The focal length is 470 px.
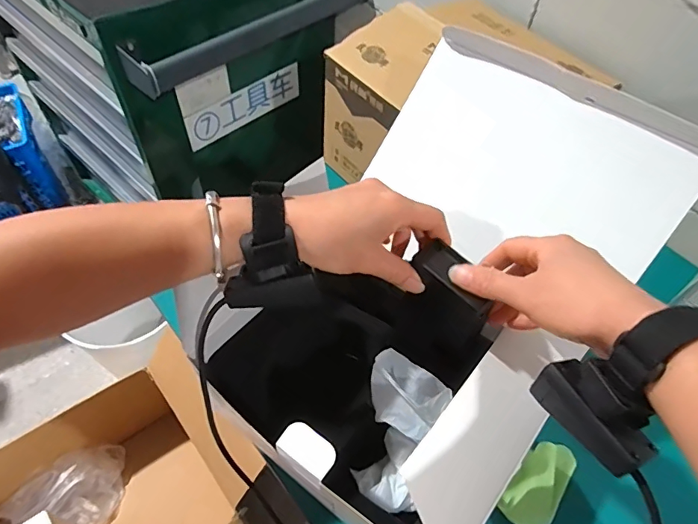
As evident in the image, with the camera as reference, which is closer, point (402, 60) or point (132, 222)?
point (132, 222)

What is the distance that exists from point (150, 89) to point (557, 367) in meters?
0.660

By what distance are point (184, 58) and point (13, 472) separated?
0.918 meters

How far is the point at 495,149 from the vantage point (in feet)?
1.582

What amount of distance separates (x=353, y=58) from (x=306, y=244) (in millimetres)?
354

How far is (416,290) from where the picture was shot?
1.242ft

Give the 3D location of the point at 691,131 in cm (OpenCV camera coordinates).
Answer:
(27.5, -10.2, 39.2)

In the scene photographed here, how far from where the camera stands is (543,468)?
1.436 ft

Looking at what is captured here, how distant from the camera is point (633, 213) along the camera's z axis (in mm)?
415

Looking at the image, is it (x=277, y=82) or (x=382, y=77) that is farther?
(x=277, y=82)

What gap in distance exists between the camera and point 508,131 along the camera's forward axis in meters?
0.477

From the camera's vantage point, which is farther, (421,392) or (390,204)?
(421,392)

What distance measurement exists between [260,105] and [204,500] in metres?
0.891

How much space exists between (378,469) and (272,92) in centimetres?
77.4

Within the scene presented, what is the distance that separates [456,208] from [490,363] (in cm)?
18.4

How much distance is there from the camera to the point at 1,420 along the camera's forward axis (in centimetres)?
120.9

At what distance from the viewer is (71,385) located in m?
1.294

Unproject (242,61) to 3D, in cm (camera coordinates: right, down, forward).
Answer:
(-18.7, -34.7, 86.7)

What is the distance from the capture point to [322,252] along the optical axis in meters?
0.332

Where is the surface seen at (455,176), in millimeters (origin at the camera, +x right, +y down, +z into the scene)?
(108, -86, 494)

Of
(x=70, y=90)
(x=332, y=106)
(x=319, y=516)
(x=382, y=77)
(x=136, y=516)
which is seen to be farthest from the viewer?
(x=70, y=90)

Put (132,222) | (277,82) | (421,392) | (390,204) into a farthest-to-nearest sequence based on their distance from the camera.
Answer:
(277,82)
(421,392)
(390,204)
(132,222)

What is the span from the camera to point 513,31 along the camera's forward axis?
2.184ft
